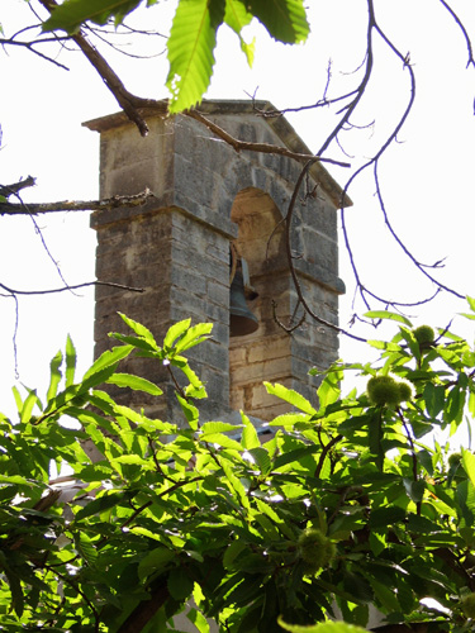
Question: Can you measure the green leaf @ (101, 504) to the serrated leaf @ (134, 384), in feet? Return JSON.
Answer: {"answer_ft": 1.1}

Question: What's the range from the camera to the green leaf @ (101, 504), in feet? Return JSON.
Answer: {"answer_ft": 12.5}

